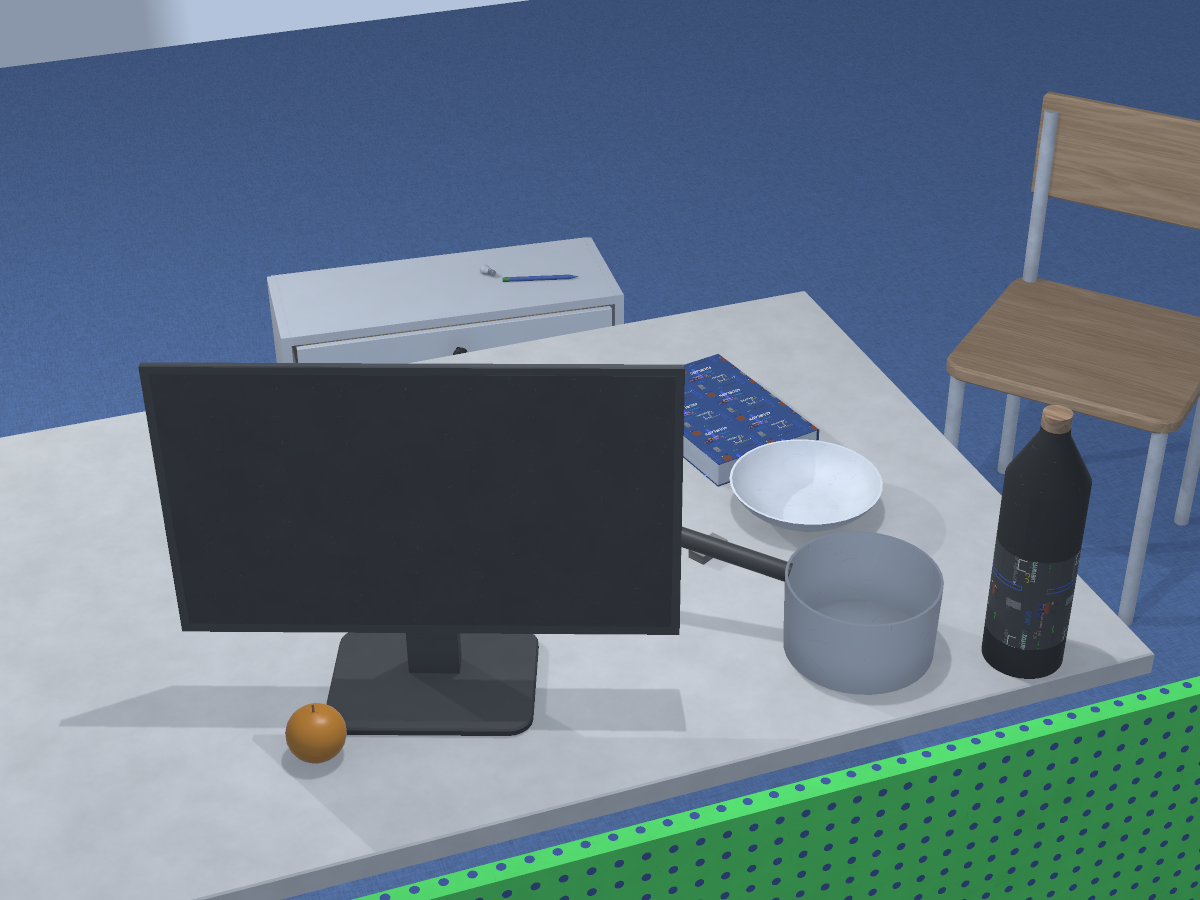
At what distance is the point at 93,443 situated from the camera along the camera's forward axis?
240.4 centimetres

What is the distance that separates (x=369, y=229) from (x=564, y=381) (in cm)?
326.7

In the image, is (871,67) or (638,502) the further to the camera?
(871,67)

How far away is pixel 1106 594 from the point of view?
358.8 cm

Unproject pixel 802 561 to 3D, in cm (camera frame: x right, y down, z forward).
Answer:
(22.4, 12.4, 204.8)

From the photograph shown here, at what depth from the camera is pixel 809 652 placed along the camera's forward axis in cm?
197.6

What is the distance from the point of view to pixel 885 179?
17.038ft

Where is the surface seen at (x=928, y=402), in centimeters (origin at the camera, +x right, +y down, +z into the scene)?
(74.4, -10.8, 418.9)

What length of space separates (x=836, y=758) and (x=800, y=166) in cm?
247.0

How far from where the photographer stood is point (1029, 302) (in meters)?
3.623

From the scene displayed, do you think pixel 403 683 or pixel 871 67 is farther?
pixel 871 67

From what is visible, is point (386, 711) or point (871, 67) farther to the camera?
point (871, 67)

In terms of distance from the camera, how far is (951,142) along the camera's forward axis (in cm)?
540.4

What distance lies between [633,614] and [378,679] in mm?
288

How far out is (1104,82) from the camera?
18.973ft

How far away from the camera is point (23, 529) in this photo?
224.3cm

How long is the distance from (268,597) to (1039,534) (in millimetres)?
800
